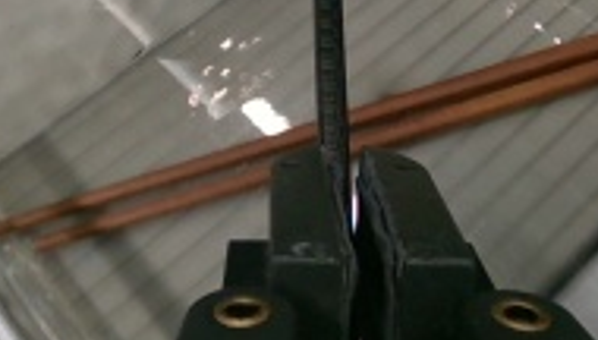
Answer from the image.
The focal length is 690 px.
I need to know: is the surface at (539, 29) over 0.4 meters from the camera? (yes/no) No
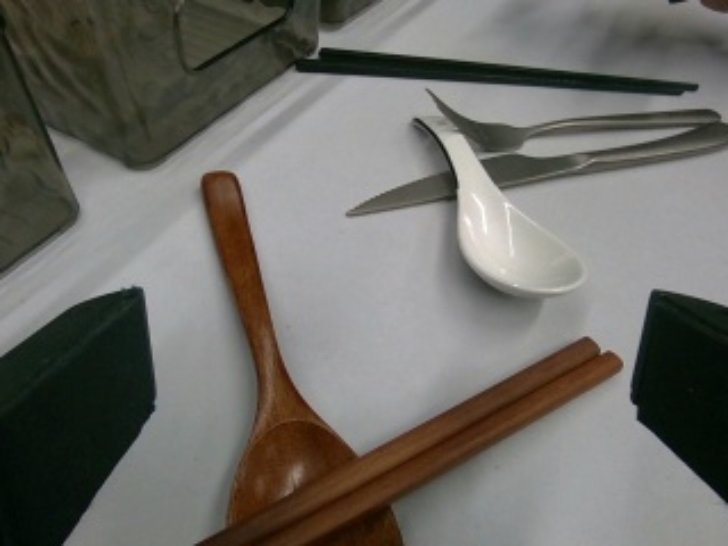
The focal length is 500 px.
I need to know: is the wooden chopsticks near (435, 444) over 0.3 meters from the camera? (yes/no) No
